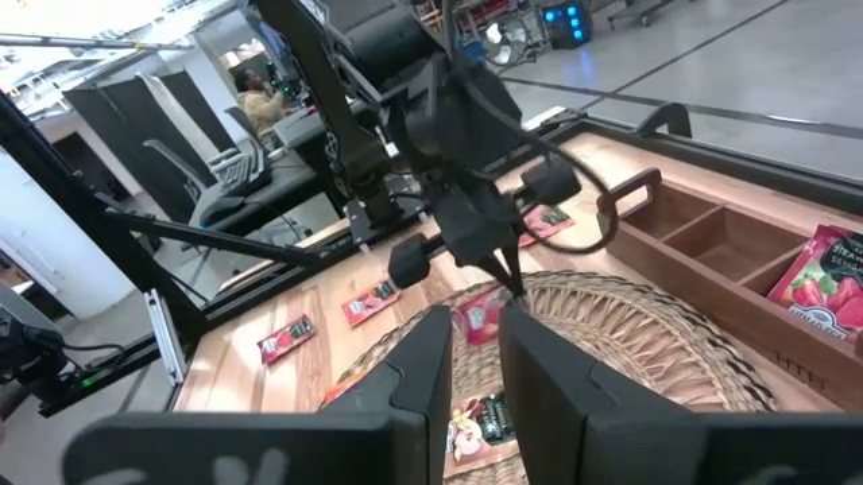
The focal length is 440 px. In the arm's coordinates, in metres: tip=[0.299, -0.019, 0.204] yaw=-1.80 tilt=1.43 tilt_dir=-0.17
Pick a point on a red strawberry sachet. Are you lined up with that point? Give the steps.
Red strawberry sachet: pixel (819, 288)
Spot straight below the gripper: below the image
Offset right in the image ≈ 0.179 m
Offset up in the image ≈ 0.137 m
Image right, in the arm's axes = (cos(yaw), sin(yaw)) = (cos(-1.80), sin(-1.80)) = (-0.227, -0.974)
Image up, in the arm's axes = (-sin(yaw), cos(yaw)) = (0.974, -0.227)
Move = offset right * image right + offset up * image up = 0.179 * (-0.227, -0.974) + 0.137 * (0.974, -0.227) = (0.093, -0.205) m
Goal = tip + move = (0.299, -0.019) + (0.093, -0.205) = (0.392, -0.224) m
Length of the move = sqrt(0.093^2 + (-0.205)^2) = 0.225 m
Lined up (within 0.02 m)? 0.225 >= 0.02, so no
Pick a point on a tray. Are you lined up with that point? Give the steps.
Tray: pixel (708, 248)
Spot straight below the gripper: below the image
Offset right in the image ≈ 0.167 m
Offset up in the image ≈ 0.244 m
Image right, in the arm's axes = (cos(yaw), sin(yaw)) = (cos(-1.80), sin(-1.80)) = (-0.227, -0.974)
Image up, in the arm's axes = (-sin(yaw), cos(yaw)) = (0.974, -0.227)
Move = offset right * image right + offset up * image up = 0.167 * (-0.227, -0.974) + 0.244 * (0.974, -0.227) = (0.200, -0.218) m
Goal = tip + move = (0.299, -0.019) + (0.200, -0.218) = (0.499, -0.237) m
Length of the move = sqrt(0.200^2 + (-0.218)^2) = 0.296 m
Lined up (within 0.02 m)? 0.296 >= 0.02, so no
